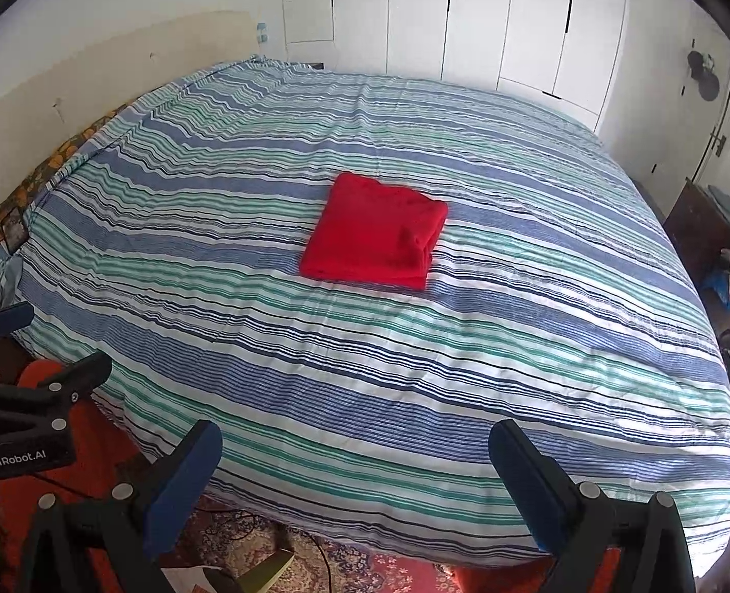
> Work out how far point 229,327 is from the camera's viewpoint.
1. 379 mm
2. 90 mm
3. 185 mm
1
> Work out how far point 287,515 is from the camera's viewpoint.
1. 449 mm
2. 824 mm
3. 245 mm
3
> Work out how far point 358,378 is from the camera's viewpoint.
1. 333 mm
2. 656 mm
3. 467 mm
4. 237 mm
1
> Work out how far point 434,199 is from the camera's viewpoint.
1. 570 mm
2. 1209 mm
1
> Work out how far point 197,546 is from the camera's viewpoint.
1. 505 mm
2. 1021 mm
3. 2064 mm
1
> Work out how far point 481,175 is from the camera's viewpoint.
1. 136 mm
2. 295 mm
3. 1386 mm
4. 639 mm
4
